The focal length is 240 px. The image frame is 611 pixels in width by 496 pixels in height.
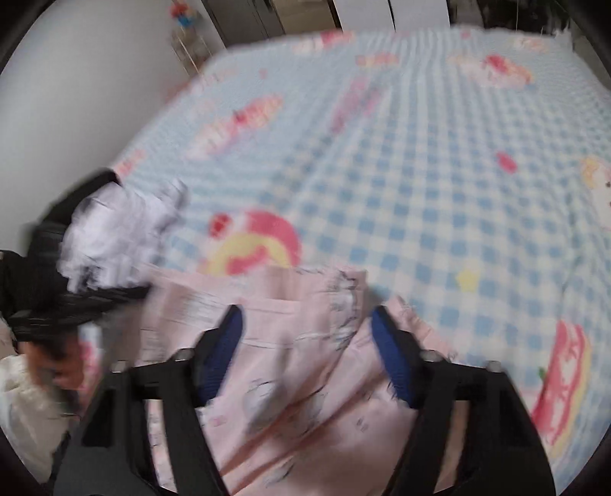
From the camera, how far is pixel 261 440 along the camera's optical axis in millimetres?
114

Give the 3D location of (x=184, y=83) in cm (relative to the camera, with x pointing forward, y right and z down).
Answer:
(170.6, -122.4, -167.5)

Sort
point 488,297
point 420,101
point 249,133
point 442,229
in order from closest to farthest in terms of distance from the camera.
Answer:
point 488,297, point 442,229, point 420,101, point 249,133

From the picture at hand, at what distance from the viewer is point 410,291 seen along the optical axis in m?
0.159

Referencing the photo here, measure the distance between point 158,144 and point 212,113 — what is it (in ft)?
0.733

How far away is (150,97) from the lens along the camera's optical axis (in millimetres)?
1498

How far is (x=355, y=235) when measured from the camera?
7.98 inches

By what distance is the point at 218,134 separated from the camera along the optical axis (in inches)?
17.57

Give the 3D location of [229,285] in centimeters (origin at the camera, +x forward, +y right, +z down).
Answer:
(19.7, -6.6, 3.2)

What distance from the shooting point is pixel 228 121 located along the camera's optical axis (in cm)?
47.0

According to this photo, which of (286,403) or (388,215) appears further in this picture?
(388,215)

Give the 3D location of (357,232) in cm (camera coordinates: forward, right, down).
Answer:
(20.4, 4.6, -1.4)

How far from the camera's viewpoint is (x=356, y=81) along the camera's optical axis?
1.211ft

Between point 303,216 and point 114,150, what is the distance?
2.198 meters

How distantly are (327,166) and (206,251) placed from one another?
6.50 inches

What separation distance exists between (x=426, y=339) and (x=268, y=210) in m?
0.189

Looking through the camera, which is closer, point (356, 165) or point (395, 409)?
point (395, 409)

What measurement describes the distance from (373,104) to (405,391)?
0.374 m

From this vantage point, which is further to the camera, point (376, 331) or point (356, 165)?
point (356, 165)

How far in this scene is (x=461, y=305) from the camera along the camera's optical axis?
0.138 metres

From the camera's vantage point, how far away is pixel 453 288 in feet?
0.484

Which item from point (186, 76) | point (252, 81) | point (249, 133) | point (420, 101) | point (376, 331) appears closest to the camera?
point (376, 331)

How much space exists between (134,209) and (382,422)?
0.439 meters
